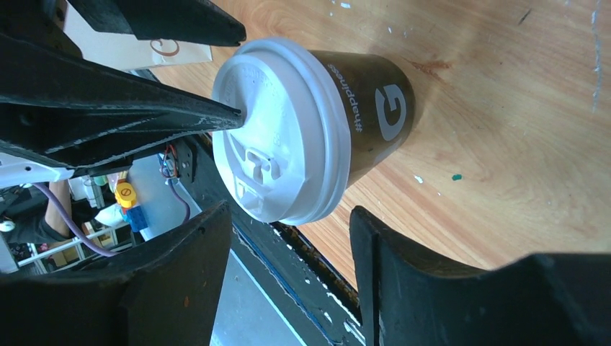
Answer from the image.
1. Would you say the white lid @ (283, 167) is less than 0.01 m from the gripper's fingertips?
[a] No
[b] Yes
a
